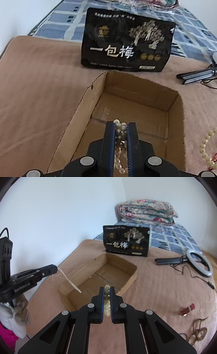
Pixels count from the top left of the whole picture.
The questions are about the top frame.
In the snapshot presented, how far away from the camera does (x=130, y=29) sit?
0.403 metres

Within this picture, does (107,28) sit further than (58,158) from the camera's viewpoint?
Yes

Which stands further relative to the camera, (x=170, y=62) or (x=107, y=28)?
(x=170, y=62)

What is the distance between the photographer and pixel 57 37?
0.570m

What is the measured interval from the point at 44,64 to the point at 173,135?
0.347m

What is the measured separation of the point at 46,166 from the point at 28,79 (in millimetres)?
217

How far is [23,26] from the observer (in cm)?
53.1

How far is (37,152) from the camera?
25.7cm

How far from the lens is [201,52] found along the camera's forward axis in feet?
2.233

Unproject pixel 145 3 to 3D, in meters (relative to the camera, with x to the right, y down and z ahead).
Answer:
(0.230, -0.541, 0.998)

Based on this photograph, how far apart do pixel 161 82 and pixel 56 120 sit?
0.287m

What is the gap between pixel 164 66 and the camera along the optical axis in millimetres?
468

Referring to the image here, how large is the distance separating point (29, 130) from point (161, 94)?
0.268 m

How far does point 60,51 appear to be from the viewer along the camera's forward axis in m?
0.470

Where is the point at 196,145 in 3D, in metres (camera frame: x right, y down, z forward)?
(0.181, 0.119, 0.313)

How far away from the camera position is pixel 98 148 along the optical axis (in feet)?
0.308

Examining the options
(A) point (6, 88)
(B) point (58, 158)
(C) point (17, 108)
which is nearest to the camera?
(B) point (58, 158)
